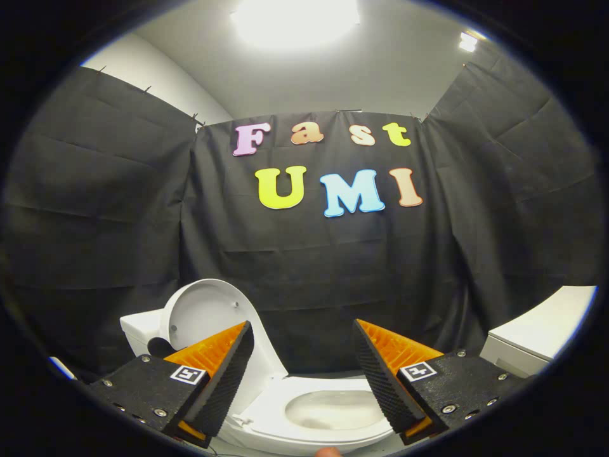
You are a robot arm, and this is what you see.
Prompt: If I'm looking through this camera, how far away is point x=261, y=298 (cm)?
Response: It's roughly 108.9 centimeters from the lens.

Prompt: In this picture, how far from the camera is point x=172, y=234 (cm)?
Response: Around 105.0 centimeters.

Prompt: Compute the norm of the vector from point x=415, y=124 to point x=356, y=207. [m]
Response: Approximately 1.148 meters.

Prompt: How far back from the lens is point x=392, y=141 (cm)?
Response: It's about 141.4 centimeters away.

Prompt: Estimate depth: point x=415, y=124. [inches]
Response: I'd estimate 56.8 inches.

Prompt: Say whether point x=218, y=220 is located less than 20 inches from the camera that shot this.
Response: No.

